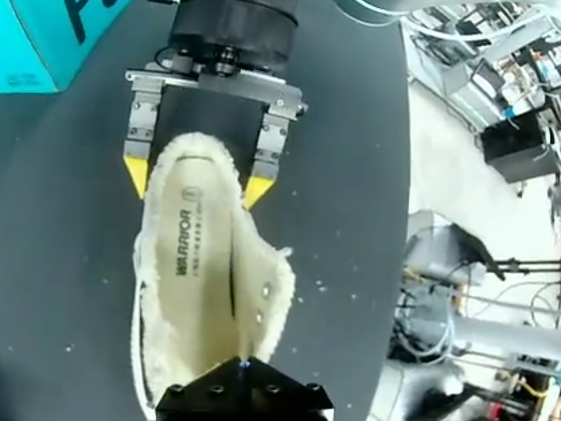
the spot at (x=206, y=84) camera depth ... 186 millimetres
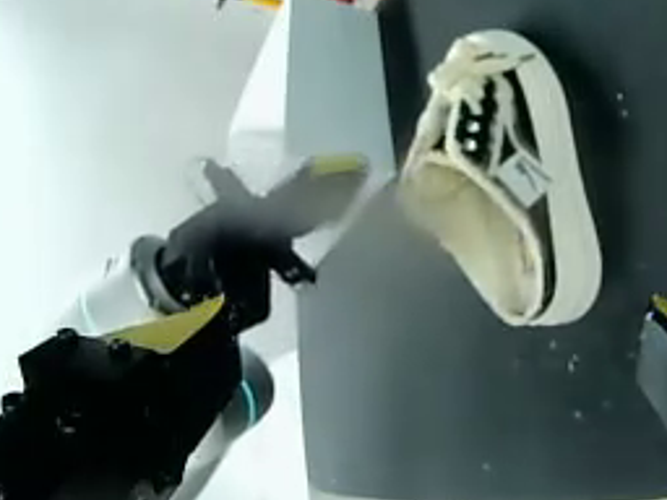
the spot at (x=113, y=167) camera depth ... 1846 millimetres
